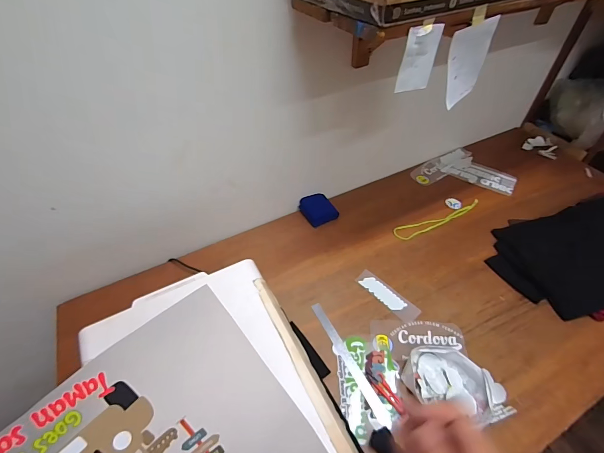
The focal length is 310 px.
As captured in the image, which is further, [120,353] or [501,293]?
[501,293]

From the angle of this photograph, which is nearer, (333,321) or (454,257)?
(333,321)

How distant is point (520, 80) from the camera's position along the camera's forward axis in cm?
138.9

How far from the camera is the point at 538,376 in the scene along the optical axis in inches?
30.02

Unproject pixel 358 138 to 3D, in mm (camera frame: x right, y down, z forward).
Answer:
(214, -334, 1203)

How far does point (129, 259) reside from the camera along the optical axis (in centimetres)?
92.1

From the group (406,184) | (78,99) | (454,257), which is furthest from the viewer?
(406,184)

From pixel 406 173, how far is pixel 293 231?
1.905ft

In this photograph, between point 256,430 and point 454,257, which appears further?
point 454,257

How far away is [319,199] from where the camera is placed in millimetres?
1168

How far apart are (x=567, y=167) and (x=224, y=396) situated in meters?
1.674

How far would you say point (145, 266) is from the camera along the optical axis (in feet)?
3.168

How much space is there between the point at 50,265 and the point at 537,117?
76.35 inches

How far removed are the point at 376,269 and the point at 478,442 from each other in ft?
2.475

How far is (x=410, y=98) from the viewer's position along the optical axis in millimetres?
1223

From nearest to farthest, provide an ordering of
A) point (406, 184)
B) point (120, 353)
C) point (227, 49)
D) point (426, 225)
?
point (120, 353), point (227, 49), point (426, 225), point (406, 184)

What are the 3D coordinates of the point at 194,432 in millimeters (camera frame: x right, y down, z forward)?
(-80, 153, 230)

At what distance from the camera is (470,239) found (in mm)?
1058

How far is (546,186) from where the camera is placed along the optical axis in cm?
122.5

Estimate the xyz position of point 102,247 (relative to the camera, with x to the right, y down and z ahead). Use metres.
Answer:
(-0.544, 0.059, 0.861)

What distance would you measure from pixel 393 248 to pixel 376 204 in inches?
8.72

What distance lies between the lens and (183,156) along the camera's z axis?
2.997 feet

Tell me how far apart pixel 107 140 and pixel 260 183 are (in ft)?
1.516
